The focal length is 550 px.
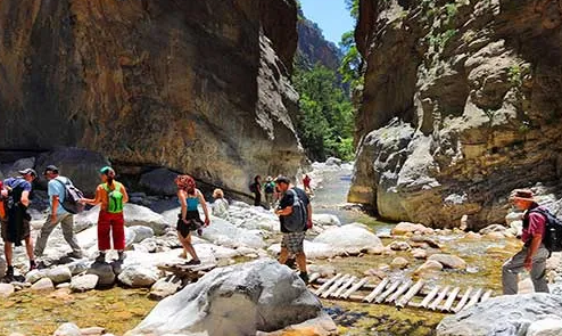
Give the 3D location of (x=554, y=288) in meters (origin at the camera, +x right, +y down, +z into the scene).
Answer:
(3.45, 1.52, 7.05)

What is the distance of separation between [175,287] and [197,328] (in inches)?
93.2

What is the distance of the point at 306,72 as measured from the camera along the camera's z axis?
65539 millimetres

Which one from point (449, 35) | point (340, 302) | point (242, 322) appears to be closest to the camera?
point (242, 322)

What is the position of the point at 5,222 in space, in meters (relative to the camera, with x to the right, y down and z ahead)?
(-4.06, 0.80, 7.93)

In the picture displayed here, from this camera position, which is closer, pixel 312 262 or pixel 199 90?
pixel 312 262

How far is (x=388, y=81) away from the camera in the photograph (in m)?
22.2

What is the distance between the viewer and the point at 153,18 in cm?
1769

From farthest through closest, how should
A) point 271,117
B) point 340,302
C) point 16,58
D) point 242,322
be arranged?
point 271,117 → point 16,58 → point 340,302 → point 242,322

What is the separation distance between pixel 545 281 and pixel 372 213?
563 inches

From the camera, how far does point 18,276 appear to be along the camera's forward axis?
26.5ft

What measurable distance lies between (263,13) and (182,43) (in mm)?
7603

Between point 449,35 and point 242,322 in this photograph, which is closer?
point 242,322

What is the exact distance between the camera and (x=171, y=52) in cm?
1781

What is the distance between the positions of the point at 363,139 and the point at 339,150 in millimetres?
31510

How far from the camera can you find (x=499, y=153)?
14962 millimetres

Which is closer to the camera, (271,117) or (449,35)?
(449,35)

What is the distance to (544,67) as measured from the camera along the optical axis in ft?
48.1

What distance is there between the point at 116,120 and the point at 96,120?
2.21 ft

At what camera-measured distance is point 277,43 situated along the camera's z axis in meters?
26.4

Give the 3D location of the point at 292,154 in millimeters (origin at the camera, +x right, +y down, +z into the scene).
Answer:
(488, -570, 22582)

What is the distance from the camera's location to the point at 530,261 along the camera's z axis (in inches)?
236

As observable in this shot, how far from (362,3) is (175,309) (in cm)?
2592
